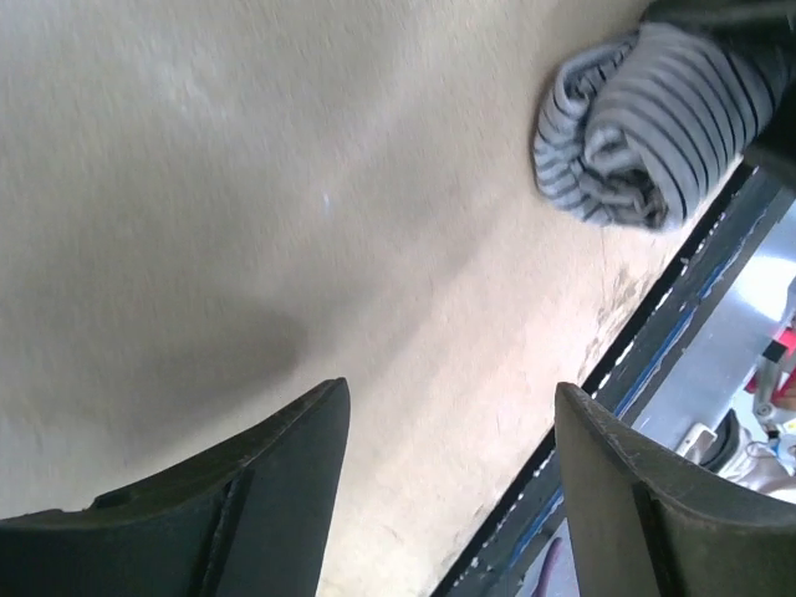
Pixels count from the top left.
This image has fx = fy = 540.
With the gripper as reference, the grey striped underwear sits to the right.
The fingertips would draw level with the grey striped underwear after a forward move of 6.7 cm.
